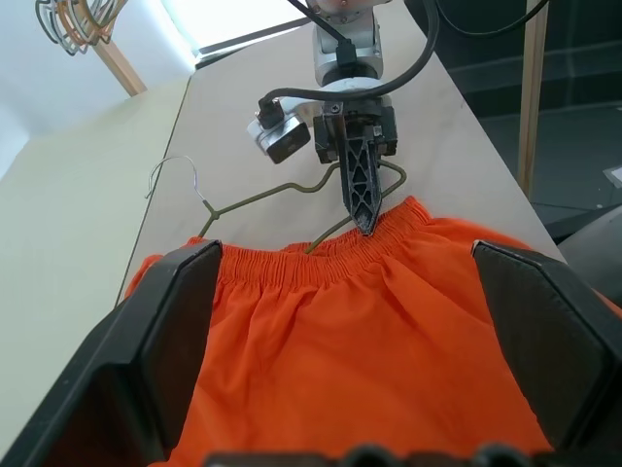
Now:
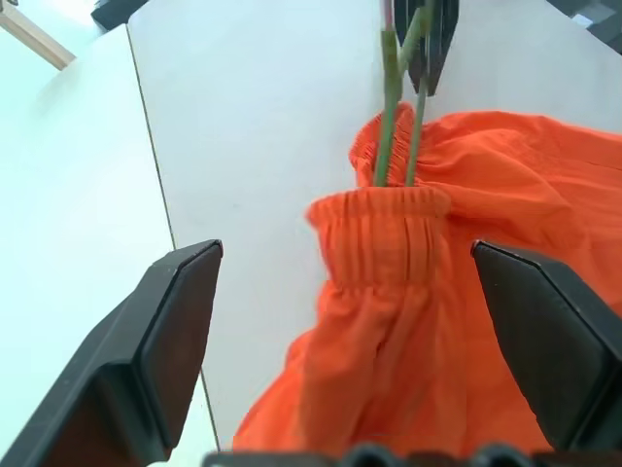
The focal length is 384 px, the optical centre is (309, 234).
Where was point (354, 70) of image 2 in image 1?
hidden
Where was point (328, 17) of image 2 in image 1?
hidden
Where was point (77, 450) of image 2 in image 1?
on the gripper
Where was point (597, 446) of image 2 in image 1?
on the gripper
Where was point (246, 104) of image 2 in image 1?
[242, 162]
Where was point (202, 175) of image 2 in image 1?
[183, 208]
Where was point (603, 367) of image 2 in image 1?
on the gripper
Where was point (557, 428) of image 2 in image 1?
on the gripper
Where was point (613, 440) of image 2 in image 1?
on the gripper
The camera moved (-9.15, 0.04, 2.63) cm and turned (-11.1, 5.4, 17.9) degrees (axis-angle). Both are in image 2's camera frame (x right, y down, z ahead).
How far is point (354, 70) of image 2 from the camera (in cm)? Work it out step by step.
In image 1: hidden, so can't triangulate
Depth by eye ≈ 35.3 cm
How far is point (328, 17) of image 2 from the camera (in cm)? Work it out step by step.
In image 1: hidden, so can't triangulate
Depth by eye ≈ 39.6 cm
